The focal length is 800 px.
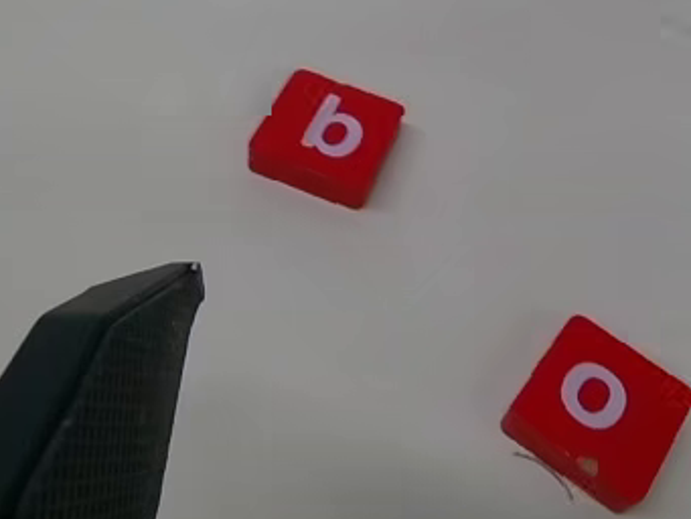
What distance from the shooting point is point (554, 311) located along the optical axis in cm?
19.8

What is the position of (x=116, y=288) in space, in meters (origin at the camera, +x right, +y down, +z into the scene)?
(-0.025, 0.003, 0.090)

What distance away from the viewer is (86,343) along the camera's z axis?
0.075m

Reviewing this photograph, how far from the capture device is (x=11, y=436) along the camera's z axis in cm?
6.5

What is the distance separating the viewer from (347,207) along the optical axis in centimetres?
20.7

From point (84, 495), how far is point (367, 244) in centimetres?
13.8

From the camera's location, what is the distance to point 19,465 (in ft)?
0.207

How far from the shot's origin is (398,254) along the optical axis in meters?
0.202

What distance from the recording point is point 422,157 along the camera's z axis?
220 millimetres

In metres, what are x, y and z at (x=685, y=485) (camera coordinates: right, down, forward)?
(0.076, 0.050, 0.176)

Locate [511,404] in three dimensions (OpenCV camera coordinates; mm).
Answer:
(37, 32, 179)

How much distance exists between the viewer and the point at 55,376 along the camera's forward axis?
7.1 centimetres

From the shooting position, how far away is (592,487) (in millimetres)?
171
